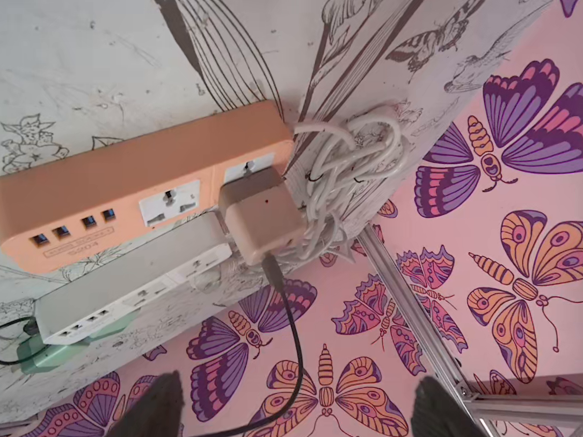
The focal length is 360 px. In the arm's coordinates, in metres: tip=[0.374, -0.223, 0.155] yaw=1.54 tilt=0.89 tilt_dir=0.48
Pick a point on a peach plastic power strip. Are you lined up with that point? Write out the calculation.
Peach plastic power strip: at (81, 204)
Going straight down, the gripper lands at: (109, 17)
Offset right in the picture: about -0.054 m
Offset up in the picture: about -0.059 m
Picture right, in the arm's axes = (cos(yaw), sin(yaw)) = (cos(1.54), sin(1.54)) = (0.031, 1.000)
Picture up, in the arm's axes = (-sin(yaw), cos(yaw)) = (-1.000, 0.031)
Move = offset right * picture right + offset up * picture up = -0.054 * (0.031, 1.000) + (-0.059) * (-1.000, 0.031) = (0.057, -0.056) m
Target = tip + move = (0.374, -0.223) + (0.057, -0.056) = (0.431, -0.279) m
Length of the move = sqrt(0.057^2 + (-0.056)^2) = 0.080 m
Lined up (within 0.02 m)? 0.080 >= 0.02, so no
